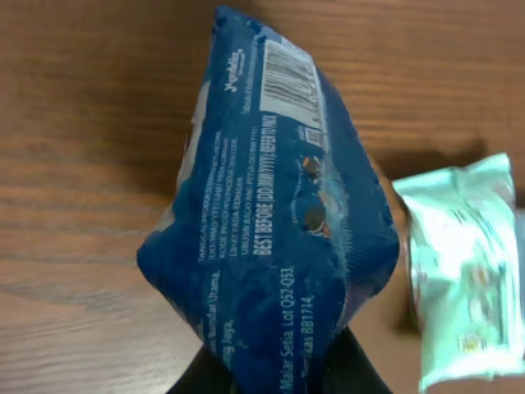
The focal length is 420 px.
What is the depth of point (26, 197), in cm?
18.6
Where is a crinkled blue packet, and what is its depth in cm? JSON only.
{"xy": [268, 252], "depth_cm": 7.5}
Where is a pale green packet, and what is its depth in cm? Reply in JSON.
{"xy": [459, 200], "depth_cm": 20.9}
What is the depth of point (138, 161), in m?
0.200
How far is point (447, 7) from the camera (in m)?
0.258
